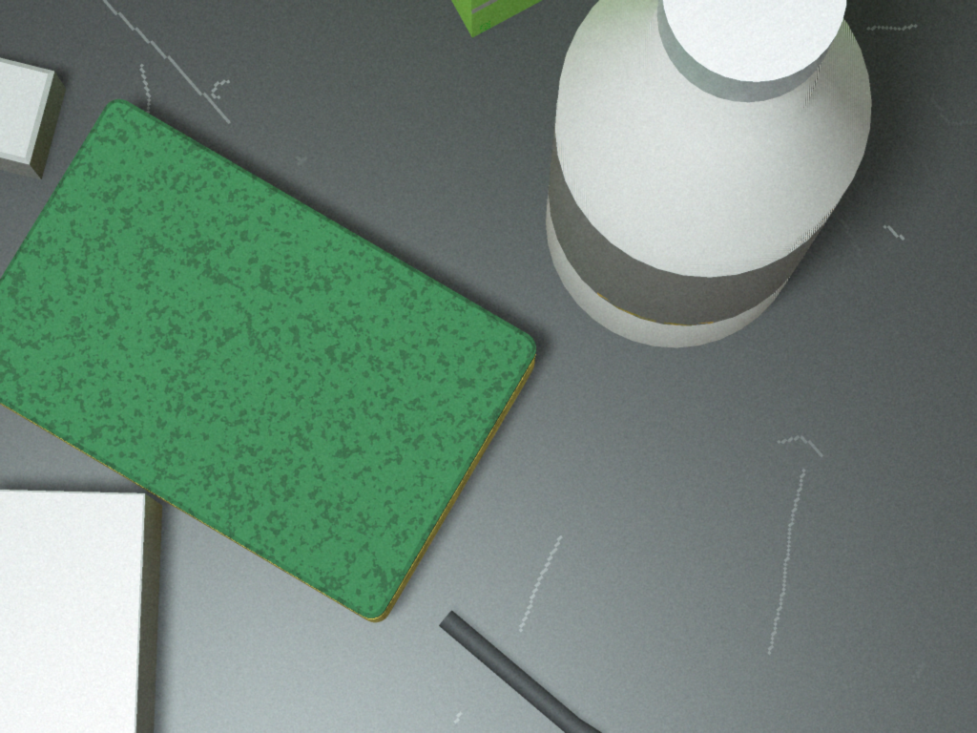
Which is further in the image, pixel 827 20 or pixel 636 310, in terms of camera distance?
pixel 636 310

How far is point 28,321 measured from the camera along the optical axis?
714mm

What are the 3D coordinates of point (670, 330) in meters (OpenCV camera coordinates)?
(0.041, -0.008, 0.715)

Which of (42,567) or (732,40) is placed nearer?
(732,40)

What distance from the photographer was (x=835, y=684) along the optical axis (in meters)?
0.736

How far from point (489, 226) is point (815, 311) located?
3.09 inches

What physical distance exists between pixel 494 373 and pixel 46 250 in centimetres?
10.4

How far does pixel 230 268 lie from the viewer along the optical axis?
715 mm

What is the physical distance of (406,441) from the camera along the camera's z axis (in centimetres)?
71.1

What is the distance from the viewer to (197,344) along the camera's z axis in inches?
28.09

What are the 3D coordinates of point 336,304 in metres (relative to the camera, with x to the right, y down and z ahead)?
(-0.034, -0.014, 0.714)

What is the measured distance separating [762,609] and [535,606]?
5.2 centimetres

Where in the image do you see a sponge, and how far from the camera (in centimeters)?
(252, 360), 71.3 centimeters

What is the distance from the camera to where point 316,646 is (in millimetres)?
737

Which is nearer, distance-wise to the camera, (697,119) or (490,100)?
(697,119)

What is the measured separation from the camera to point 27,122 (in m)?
0.728

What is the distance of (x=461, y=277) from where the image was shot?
747 millimetres

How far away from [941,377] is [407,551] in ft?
0.440
